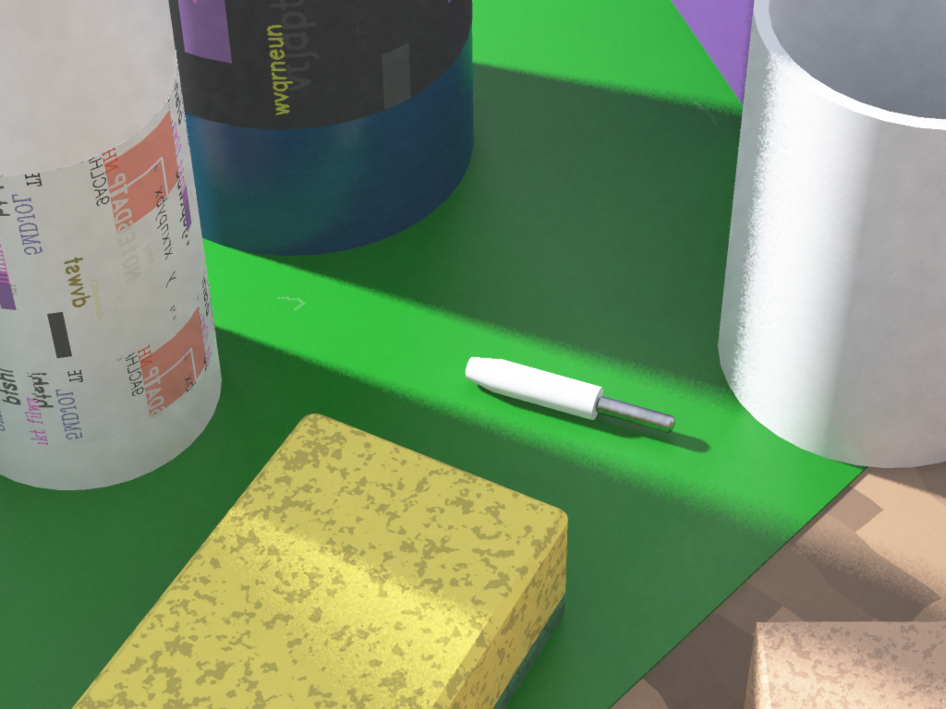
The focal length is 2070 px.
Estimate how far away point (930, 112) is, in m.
0.472
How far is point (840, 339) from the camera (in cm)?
43.5
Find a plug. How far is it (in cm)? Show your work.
Position in the image: (560, 392)
Edges: (466, 367), (674, 425)
Apparent size = √((674 - 466)² + (425 - 367)²) = 216 px
Actual size ≈ 4.9 cm
Depth = focal length · actual size / apparent size = 2070 · 4.9 / 216 = 47.0 cm
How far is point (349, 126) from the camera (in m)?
0.483
